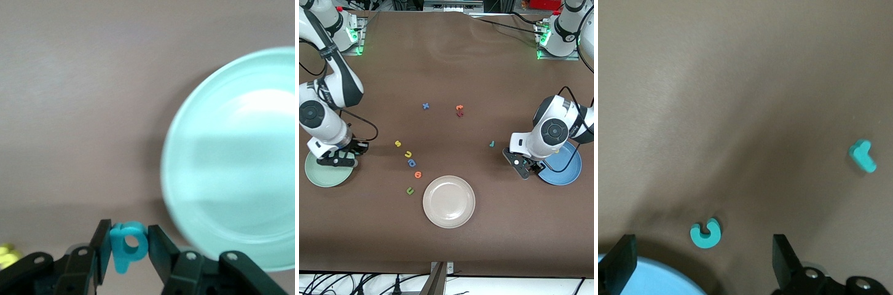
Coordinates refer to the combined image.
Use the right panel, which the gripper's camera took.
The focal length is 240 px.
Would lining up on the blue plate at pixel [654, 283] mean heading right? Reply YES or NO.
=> NO
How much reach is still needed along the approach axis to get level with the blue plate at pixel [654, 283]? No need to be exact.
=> 3 cm
